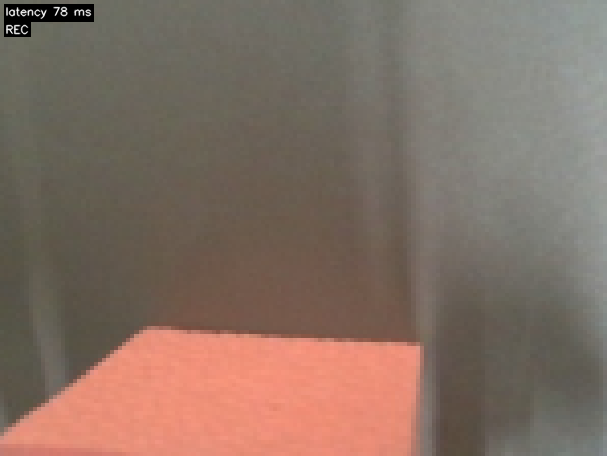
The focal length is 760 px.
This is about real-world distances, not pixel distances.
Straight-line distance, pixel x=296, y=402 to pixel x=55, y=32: nine centimetres.
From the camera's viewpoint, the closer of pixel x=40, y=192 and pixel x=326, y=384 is pixel x=326, y=384.
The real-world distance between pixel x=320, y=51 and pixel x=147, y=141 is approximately four centimetres.
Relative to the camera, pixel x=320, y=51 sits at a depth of fifteen centimetres.
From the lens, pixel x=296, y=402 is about twelve centimetres away.
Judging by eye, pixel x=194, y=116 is fifteen centimetres from the camera.
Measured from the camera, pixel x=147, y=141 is fifteen centimetres away.
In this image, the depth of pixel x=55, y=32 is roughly sixteen centimetres.
